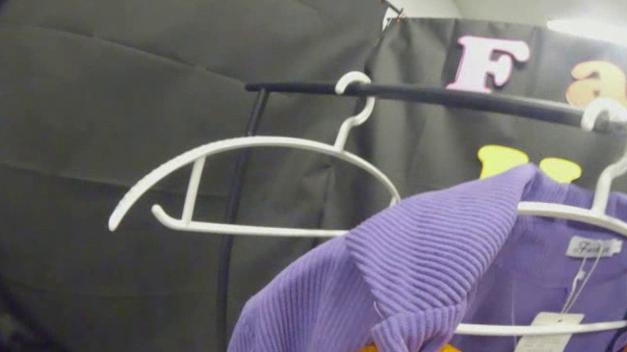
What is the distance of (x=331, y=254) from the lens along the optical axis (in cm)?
15.3

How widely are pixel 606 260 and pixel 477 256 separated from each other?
146mm

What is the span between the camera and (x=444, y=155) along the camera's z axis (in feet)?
3.145

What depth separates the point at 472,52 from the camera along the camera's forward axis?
983 millimetres

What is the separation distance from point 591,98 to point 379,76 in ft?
2.668

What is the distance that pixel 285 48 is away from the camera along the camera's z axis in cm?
100.8

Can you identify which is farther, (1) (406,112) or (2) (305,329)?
(1) (406,112)

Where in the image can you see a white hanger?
(597, 215)

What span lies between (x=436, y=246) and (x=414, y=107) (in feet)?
3.397

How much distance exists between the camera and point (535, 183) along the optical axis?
15.3 centimetres

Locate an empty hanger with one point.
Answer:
(250, 182)

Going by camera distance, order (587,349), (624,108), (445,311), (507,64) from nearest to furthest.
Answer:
1. (445,311)
2. (587,349)
3. (624,108)
4. (507,64)

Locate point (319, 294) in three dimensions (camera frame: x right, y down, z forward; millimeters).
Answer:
(0, 70, 151)

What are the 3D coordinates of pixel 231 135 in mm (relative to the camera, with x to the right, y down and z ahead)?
(-262, -143, 938)

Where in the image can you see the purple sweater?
(443,264)

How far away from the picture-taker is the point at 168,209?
2.781 ft

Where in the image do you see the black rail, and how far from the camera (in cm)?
(510, 105), 19.8 cm

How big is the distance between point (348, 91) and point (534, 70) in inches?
37.44

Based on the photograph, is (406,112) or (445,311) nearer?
(445,311)

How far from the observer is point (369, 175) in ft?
3.401

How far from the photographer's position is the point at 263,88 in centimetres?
46.0
